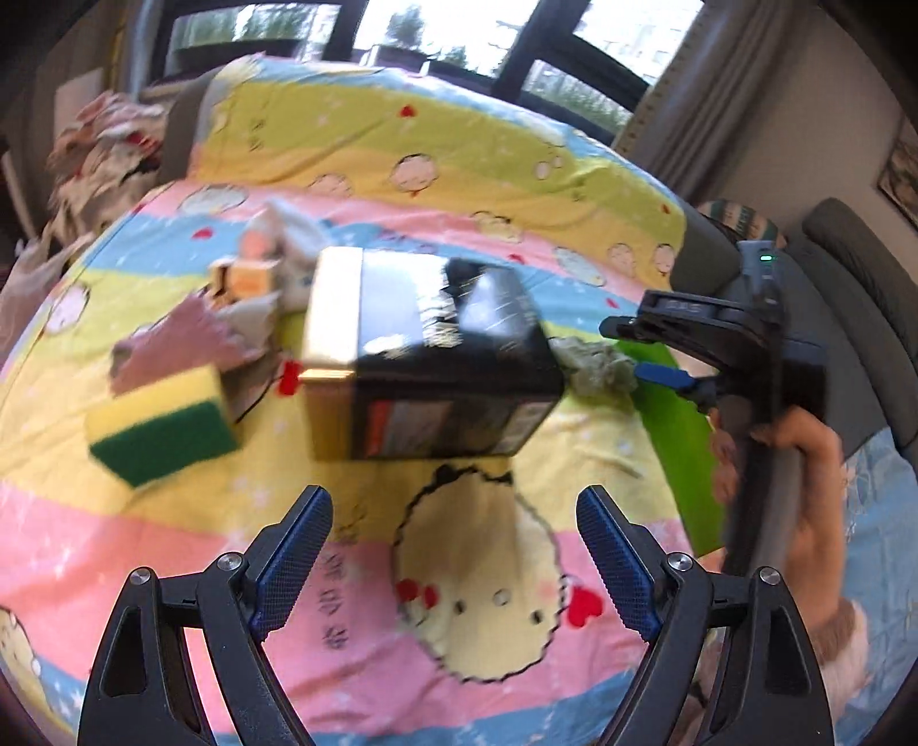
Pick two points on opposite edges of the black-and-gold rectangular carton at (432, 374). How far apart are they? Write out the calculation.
Physical span ≈ 13.7 cm
Edges: (432, 458), (434, 255)
Span in the image = √((434 − 432)² + (458 − 255)²) = 203 px
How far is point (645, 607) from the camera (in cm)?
6.1
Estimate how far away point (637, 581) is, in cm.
6.8
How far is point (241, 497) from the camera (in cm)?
18.3
